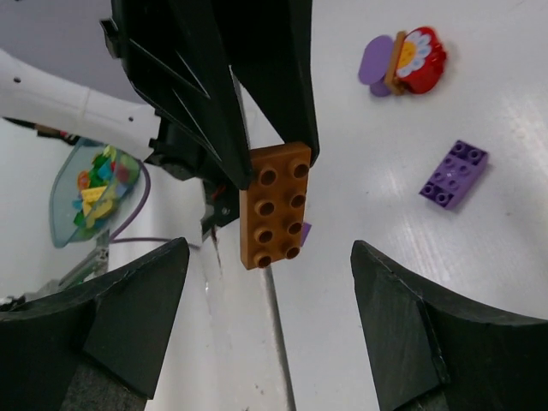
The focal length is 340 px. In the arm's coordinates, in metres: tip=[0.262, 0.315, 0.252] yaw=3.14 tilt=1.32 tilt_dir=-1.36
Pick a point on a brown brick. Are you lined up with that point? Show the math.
Brown brick: at (274, 206)
Spot straight below the gripper: (296, 253)
Offset right in the picture ≈ 0.004 m
Offset up in the picture ≈ 0.016 m
Picture right, in the arm's axes = (cos(yaw), sin(yaw)) = (cos(3.14), sin(3.14)) = (-1.000, 0.002)
Picture up, in the arm's axes = (-sin(yaw), cos(yaw)) = (-0.002, -1.000)
Move = offset right · picture right + offset up · picture up = 0.004 · (-1.000, 0.002) + 0.016 · (-0.002, -1.000) = (-0.004, -0.016) m
New position = tip + move = (0.262, 0.315) + (-0.004, -0.016) = (0.258, 0.299) m
Distance to move = √((-0.004)² + (-0.016)²) = 0.016 m
Lined up (within 0.02 m)? 0.016 < 0.02, so yes
